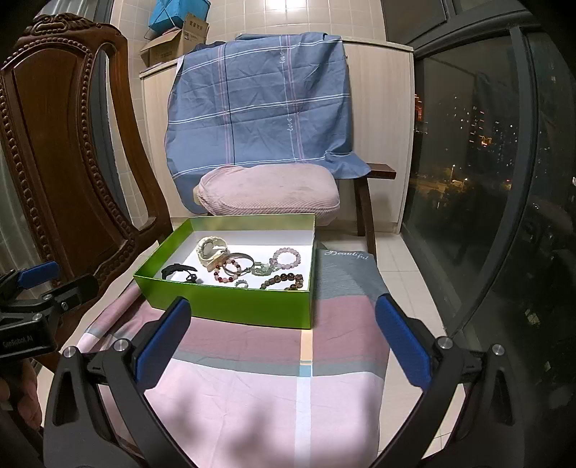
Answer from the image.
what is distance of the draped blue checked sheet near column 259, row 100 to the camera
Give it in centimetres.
approximately 93.0 centimetres

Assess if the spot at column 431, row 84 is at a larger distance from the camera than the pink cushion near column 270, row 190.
yes

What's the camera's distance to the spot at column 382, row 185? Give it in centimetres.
approximately 111.2 centimetres

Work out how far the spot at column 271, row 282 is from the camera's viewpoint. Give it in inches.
approximately 14.0 inches

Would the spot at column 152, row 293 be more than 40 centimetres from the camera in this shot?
no

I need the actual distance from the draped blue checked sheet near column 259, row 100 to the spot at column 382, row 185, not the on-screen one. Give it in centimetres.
approximately 78.0 centimetres

